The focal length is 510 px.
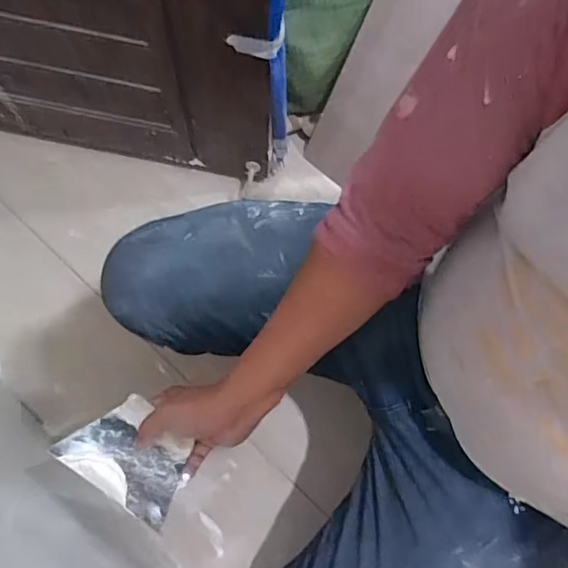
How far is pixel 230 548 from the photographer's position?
0.72m

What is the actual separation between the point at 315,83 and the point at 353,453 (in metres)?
0.59

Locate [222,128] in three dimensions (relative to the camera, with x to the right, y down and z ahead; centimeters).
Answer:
(-9.4, -23.6, 77.1)

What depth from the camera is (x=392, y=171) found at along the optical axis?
15.25 inches

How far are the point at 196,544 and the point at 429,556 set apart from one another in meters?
0.37

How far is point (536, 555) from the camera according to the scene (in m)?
0.48

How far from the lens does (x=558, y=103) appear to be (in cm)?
24.7

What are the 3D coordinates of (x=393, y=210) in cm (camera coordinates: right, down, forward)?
(8.6, -5.8, 40.1)

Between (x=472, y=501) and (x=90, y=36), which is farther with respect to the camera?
(x=90, y=36)

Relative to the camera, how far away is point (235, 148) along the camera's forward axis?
0.81 m

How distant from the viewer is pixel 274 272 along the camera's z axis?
0.53 m

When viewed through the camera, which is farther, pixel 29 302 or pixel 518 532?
pixel 29 302

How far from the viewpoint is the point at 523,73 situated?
25.4cm

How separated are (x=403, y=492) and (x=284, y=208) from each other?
0.32 m

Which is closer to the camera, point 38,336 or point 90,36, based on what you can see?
point 90,36

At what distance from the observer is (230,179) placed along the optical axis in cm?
90.4

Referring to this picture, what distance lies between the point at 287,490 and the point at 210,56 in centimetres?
60.9

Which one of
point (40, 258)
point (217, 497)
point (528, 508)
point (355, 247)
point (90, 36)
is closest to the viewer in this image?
point (355, 247)

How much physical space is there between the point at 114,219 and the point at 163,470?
0.48m

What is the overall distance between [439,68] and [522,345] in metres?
0.19

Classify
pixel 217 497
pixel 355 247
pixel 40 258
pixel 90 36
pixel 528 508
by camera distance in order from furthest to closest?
pixel 40 258, pixel 217 497, pixel 90 36, pixel 528 508, pixel 355 247

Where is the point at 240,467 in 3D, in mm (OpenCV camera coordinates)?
(-64, 271, 750)

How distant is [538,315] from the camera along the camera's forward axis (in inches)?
13.44
